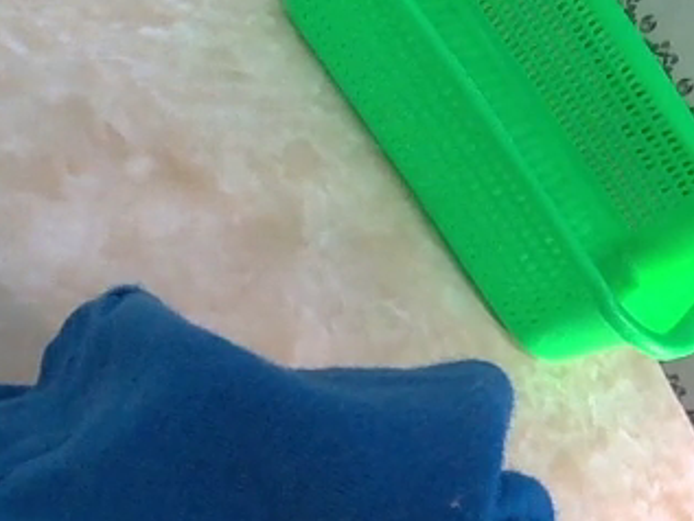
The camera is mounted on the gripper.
1. Estimate how far the spot at pixel [86, 136] lies from the spot at pixel [603, 489] in the physical scene. A rough figure will do.
365mm
2. Which has the larger depth value, the spot at pixel [596, 152] or the spot at pixel [511, 182]?
The spot at pixel [596, 152]
3. How long would a straight line from the spot at pixel [611, 279] to the spot at pixel [511, 182] be? A rough figure will do.
211mm
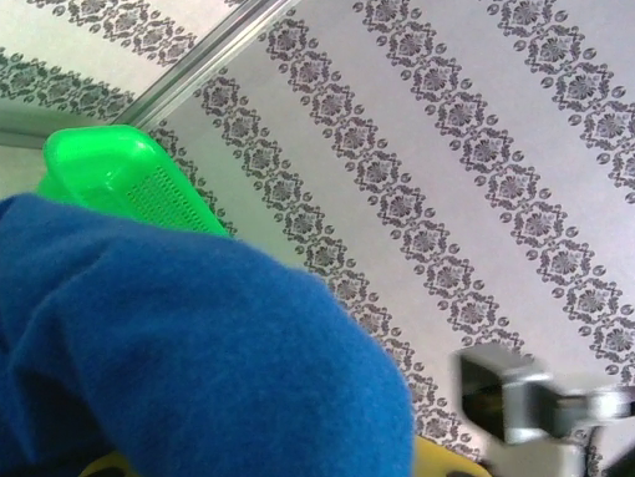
4. Estimate how far the spot at pixel [392, 168] lies from the spot at pixel [207, 196] in the physical scene. A rough figure will do.
296mm
5. How long would a straight line from the spot at pixel [413, 311] to the spot at pixel [334, 150] be? A rough figure will do.
262mm
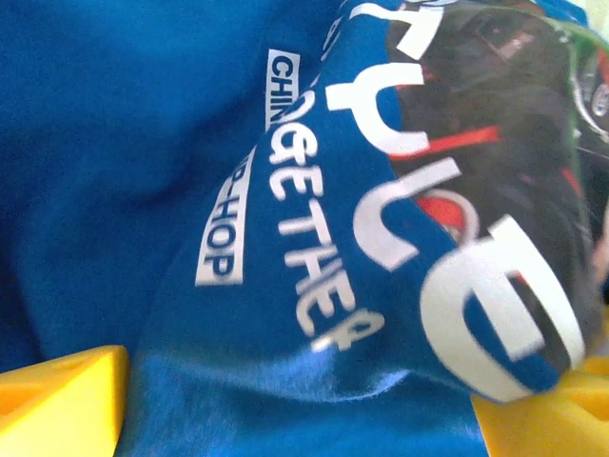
6. Estimate how far the spot at pixel [135, 391] lies from the spot at pixel [91, 360] in the physical scene. A rough figure will do.
14mm
7. How long would a straight line from the spot at pixel [402, 129] to the spot at pixel [182, 427] be? A rough figure will do.
91mm
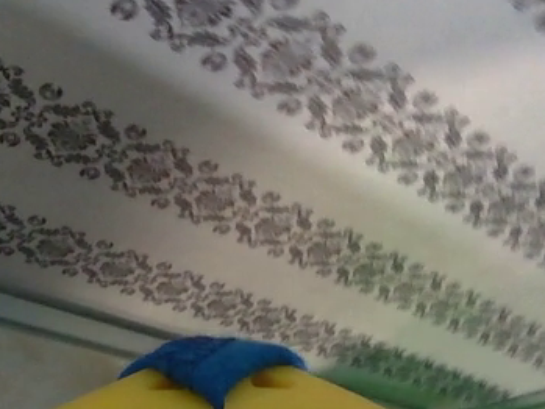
8. Estimate how far the spot at pixel [113, 60] lies from the spot at pixel [224, 11] in the physical scene. A rough figure will do.
69mm
9. How long would a straight line from the spot at pixel [349, 136] to the spot at pixel [89, 269] be? A rough figure will do.
259mm
